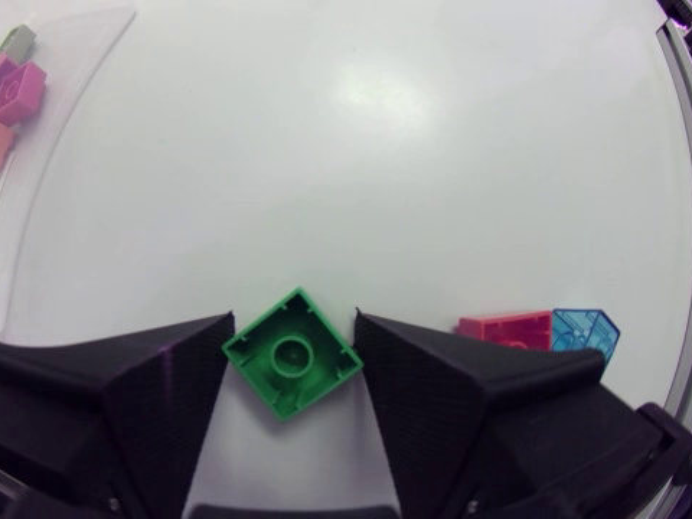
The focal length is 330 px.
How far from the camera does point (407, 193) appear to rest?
12.5 cm

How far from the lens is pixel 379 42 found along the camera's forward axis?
0.435ft

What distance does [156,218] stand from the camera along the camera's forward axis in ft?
0.386

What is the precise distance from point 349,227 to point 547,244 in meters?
0.090

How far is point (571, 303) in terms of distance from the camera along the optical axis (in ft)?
0.410

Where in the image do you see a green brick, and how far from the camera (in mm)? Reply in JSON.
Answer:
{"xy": [289, 366], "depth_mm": 100}

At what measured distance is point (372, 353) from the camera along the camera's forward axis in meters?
0.094

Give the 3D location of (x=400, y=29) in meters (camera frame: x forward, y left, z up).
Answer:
(0.134, -0.032, 0.114)

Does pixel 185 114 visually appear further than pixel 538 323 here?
Yes

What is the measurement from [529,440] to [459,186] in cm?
10.5

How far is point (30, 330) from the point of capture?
107 millimetres

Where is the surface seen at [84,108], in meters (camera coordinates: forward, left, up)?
(0.121, 0.139, 0.081)

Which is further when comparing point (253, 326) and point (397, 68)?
point (397, 68)

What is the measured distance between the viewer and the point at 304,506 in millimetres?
109

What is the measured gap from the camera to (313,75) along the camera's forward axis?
0.128 meters

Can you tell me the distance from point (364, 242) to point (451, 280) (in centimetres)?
3.7

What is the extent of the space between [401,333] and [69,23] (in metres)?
0.291

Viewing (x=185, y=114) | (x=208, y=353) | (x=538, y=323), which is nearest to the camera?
(x=208, y=353)
